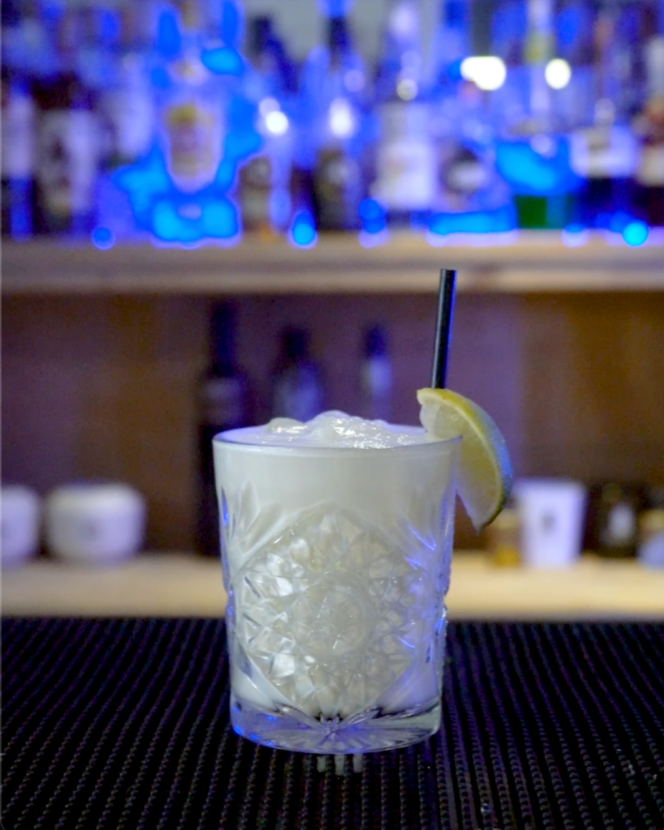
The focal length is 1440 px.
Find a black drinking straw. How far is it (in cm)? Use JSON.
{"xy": [443, 327], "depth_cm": 54.6}
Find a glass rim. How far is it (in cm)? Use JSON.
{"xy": [332, 450], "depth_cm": 51.4}
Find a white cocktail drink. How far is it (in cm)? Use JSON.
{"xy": [336, 579], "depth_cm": 52.3}
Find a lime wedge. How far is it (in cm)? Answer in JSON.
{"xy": [473, 451], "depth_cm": 55.9}
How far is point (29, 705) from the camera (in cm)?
55.0
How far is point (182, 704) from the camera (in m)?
0.552
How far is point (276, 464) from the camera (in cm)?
52.2
